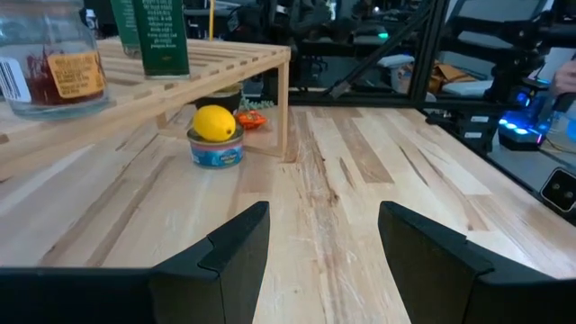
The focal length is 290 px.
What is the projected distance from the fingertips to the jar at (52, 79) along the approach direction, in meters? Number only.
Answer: 0.039
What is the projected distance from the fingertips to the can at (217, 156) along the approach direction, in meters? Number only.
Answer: 0.307
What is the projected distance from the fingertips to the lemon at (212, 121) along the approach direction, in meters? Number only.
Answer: 0.304
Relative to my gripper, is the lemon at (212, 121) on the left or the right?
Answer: left
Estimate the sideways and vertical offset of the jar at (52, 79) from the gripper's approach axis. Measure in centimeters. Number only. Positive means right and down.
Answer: [-11.8, -4.7]
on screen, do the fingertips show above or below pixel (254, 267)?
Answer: above
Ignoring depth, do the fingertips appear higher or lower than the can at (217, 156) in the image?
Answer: lower
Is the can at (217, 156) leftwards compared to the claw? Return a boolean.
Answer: true
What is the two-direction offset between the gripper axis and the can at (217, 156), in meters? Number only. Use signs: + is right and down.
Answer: [-0.118, 0.077]
